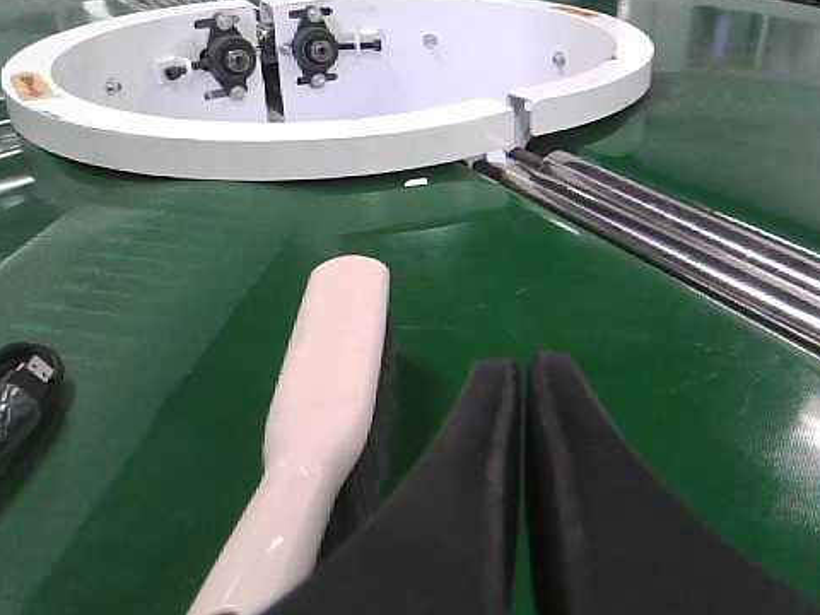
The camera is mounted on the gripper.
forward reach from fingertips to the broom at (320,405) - 153 mm
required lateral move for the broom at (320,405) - left
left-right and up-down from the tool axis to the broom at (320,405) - left by 68 mm and down by 103 mm
